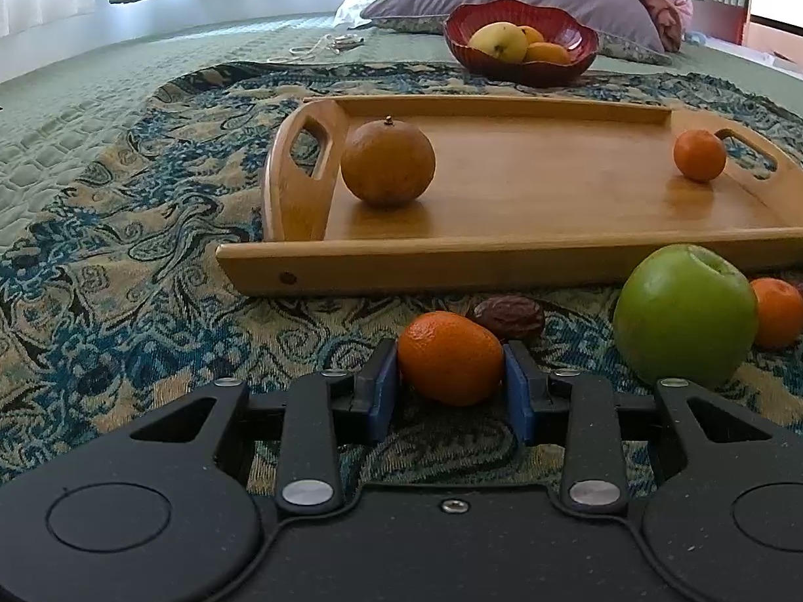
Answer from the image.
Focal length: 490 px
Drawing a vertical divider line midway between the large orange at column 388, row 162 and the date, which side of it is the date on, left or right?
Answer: right
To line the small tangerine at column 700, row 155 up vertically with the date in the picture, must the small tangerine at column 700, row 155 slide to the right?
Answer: no
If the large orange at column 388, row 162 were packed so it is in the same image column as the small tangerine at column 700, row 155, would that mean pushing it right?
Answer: yes
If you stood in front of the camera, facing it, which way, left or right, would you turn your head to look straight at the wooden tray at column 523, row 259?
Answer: left
